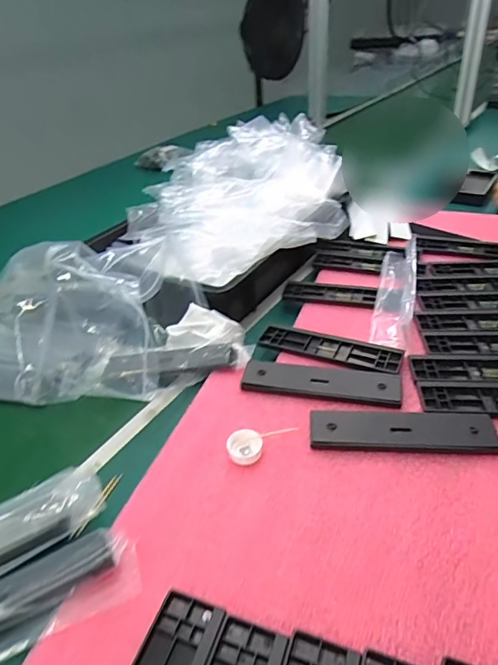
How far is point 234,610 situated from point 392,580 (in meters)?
0.109

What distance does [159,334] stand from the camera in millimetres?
598

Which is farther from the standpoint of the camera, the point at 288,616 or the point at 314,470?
the point at 314,470

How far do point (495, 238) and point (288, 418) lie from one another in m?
0.518

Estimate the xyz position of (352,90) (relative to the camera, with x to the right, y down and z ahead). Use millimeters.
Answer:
(461, -1073, 2035)

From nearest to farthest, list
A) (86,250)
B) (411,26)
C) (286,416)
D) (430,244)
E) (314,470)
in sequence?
(314,470), (286,416), (86,250), (430,244), (411,26)

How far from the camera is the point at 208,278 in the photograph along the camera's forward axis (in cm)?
57.6

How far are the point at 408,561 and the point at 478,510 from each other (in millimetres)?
72

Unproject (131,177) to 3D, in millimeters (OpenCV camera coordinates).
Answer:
(-354, -465, 1377)

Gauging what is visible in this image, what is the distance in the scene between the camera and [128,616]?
304mm

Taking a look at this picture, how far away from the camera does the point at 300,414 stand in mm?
442

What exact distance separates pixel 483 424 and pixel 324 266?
335mm

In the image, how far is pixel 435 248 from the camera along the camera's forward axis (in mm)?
696

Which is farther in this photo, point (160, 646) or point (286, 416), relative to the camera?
point (286, 416)

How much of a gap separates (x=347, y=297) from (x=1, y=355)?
1.464 feet

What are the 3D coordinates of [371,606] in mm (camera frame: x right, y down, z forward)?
(80, 179, 299)

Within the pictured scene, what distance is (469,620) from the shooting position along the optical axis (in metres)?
0.288

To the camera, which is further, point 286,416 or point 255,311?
point 255,311

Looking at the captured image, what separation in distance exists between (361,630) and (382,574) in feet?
0.135

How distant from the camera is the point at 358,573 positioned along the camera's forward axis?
318 mm

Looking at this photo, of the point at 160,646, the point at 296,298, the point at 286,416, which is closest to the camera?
the point at 160,646

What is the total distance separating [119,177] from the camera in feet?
4.513

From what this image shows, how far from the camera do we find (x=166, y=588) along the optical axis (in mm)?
316
